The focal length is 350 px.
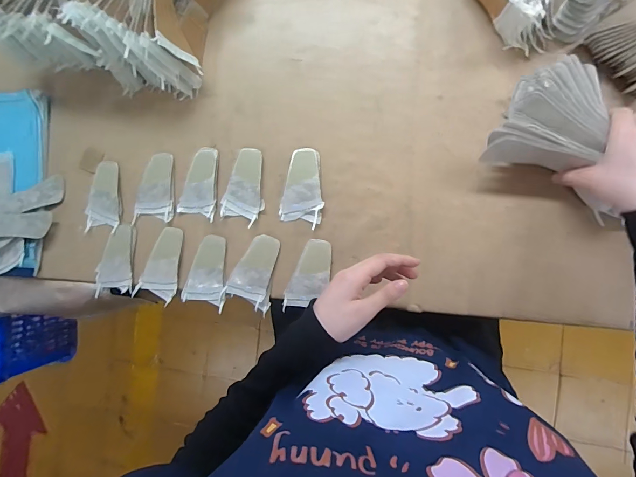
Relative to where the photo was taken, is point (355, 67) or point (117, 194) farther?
point (117, 194)

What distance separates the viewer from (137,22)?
0.43 metres

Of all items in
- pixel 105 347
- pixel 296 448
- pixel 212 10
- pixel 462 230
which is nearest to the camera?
pixel 296 448

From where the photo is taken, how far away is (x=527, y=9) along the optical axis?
38.7 centimetres

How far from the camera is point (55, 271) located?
54.2 centimetres

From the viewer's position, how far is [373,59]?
0.47 metres

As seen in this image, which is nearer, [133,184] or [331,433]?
[331,433]

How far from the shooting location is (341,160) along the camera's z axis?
1.557ft

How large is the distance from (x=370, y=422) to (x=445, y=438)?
0.06 metres

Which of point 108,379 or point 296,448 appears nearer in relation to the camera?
point 296,448

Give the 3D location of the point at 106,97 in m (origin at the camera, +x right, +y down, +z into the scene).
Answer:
(-0.320, -0.214, 0.529)

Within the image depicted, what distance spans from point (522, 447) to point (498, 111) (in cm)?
37.3

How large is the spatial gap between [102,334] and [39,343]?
0.55 metres

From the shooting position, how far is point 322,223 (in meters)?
0.47

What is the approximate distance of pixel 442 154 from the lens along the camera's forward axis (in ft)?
1.51

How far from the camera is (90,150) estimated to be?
1.745 feet

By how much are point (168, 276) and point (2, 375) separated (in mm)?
438

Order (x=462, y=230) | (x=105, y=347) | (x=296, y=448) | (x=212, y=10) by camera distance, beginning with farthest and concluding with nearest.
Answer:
(x=105, y=347) > (x=212, y=10) > (x=462, y=230) > (x=296, y=448)

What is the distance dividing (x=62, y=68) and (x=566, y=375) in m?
1.40

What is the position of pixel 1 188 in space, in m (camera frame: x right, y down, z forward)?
(-0.478, -0.076, 0.528)

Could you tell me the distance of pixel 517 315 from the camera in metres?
0.44

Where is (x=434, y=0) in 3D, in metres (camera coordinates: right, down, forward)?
(0.153, -0.312, 0.458)

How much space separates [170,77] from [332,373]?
0.43 m
